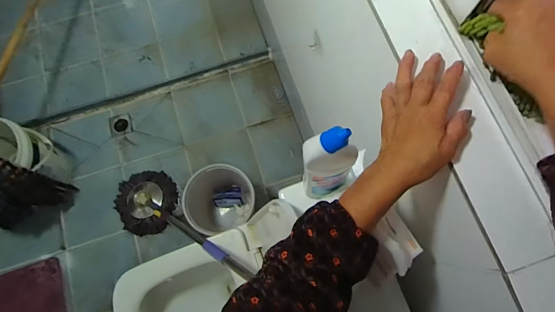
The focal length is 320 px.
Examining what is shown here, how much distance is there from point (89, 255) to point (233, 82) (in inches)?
38.36

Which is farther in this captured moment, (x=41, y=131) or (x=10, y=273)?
(x=41, y=131)

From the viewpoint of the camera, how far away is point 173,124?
1.540 m

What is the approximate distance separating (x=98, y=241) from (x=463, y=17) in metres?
1.390

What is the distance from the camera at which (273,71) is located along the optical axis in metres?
1.575

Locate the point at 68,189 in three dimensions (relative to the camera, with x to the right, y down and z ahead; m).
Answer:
(-0.911, 0.145, 1.379)

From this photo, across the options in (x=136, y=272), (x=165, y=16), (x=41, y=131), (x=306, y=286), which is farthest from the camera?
(x=165, y=16)

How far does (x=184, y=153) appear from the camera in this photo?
58.95 inches

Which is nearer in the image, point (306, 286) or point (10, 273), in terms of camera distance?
point (306, 286)

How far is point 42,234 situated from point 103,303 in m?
0.372

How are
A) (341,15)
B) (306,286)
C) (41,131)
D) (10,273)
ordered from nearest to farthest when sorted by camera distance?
(306,286) → (341,15) → (10,273) → (41,131)

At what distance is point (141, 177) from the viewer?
4.785ft

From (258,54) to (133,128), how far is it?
71.7cm

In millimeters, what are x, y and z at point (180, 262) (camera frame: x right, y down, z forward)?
(-305, 333, 994)

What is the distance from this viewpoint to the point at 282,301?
34.1cm

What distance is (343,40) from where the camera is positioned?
44.76 inches

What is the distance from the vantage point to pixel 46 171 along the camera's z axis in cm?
125.1

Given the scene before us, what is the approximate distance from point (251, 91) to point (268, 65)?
165mm

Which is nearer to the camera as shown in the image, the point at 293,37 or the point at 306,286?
the point at 306,286

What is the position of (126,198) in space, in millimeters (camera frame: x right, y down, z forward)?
(-671, 188, 1412)

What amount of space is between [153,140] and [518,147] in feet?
4.738

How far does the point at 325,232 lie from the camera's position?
0.356m

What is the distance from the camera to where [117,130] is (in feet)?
4.934
